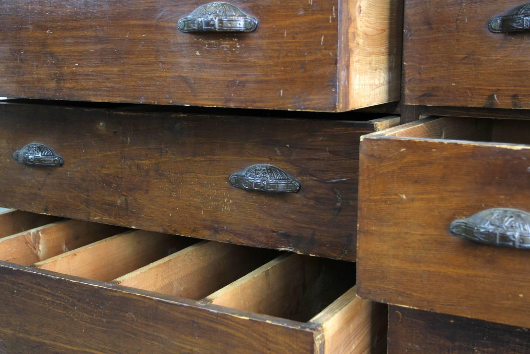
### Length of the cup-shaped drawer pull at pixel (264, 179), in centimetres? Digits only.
9.3

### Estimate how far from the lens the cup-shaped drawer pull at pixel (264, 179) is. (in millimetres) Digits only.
1127

